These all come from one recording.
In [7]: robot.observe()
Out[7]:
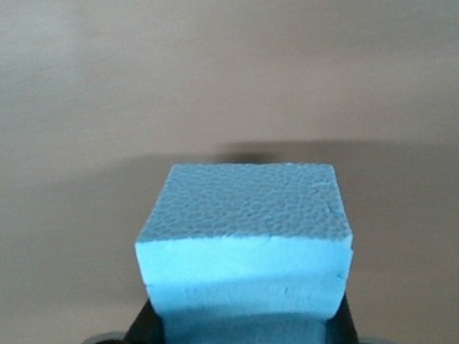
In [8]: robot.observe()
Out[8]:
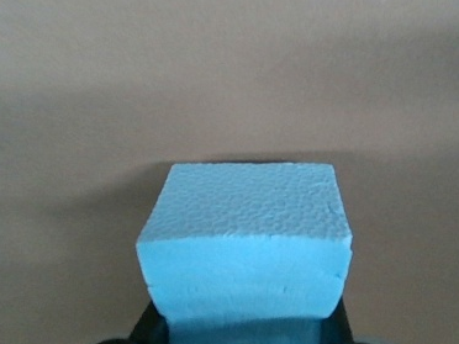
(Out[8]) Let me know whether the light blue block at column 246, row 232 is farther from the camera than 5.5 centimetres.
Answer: Yes.
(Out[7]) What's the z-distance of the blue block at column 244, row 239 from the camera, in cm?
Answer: Roughly 11.7 centimetres.
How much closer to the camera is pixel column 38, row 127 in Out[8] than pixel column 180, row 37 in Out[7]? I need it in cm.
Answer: 2.7 centimetres.
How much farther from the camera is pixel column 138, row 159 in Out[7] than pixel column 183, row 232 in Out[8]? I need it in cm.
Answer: 9.5 centimetres.
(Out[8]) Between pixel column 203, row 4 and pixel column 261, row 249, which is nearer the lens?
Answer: Pixel column 261, row 249.
